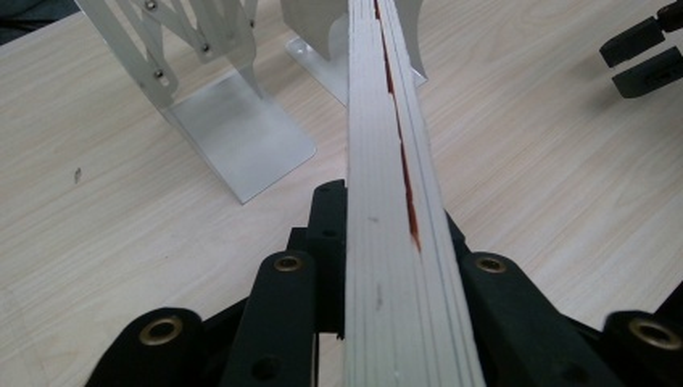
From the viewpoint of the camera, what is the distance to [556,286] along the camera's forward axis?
0.263 meters

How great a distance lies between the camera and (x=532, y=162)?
0.309m

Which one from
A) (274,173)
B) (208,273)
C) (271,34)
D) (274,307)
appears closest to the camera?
(274,307)

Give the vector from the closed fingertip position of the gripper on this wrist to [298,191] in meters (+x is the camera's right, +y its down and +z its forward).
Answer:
(-0.047, -0.010, 0.191)

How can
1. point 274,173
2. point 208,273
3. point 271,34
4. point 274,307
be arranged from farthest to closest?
point 271,34
point 274,173
point 208,273
point 274,307

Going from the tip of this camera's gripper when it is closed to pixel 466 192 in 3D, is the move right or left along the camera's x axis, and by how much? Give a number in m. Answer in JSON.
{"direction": "right", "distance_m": 0.097}

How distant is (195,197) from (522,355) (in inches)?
11.70

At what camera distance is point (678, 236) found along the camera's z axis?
0.906 ft

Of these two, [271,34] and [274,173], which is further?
[271,34]

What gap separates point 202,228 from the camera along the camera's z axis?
0.960 feet

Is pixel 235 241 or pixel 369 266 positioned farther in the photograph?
pixel 235 241

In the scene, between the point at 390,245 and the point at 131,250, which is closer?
the point at 390,245

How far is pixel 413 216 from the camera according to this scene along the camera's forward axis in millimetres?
78

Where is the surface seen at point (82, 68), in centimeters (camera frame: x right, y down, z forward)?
(-28.0, -13.6, 37.6)

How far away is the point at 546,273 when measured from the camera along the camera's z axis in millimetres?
267

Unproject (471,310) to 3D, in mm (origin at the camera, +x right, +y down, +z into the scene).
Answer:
(26, 23, 69)

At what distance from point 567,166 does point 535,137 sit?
0.123 feet

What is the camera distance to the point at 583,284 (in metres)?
0.262

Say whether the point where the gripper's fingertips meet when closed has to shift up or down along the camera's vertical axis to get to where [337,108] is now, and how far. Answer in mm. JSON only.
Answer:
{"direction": "up", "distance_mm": 90}

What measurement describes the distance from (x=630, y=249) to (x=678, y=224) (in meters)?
0.049

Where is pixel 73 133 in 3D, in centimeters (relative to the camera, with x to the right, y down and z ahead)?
(-26.2, -5.9, 33.9)

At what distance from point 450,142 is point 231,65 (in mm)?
240

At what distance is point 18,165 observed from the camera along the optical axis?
32.5cm

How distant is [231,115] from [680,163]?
1.342ft

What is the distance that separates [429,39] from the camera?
1.242ft

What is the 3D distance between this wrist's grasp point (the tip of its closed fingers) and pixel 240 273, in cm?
19.3

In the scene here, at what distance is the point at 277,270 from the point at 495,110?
1.055 feet
